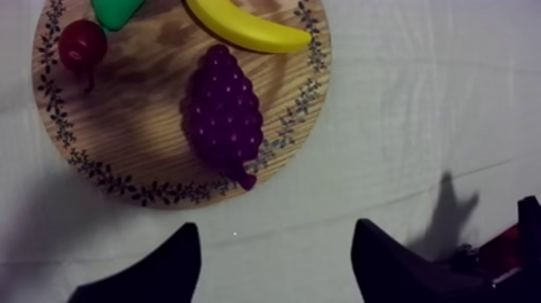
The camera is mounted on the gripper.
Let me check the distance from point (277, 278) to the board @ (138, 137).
approx. 23.1 centimeters

